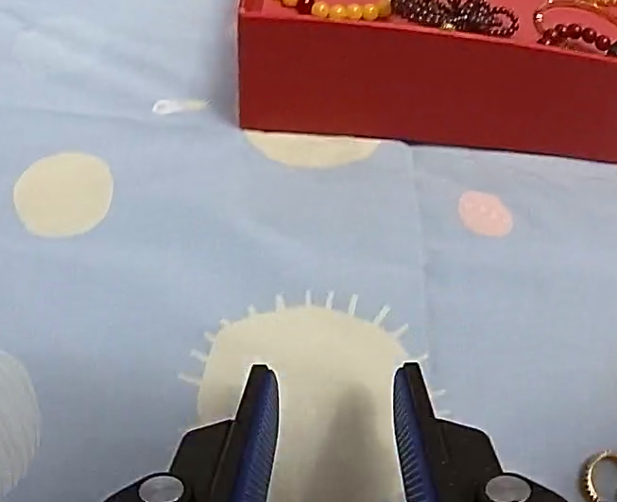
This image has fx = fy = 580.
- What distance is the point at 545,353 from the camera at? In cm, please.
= 16.0
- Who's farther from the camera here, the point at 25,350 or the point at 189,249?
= point at 189,249
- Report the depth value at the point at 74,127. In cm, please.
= 19.1
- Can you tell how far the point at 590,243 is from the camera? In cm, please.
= 18.3
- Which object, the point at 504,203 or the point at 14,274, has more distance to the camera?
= point at 504,203
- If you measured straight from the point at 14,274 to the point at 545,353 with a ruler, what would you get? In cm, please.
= 16.0
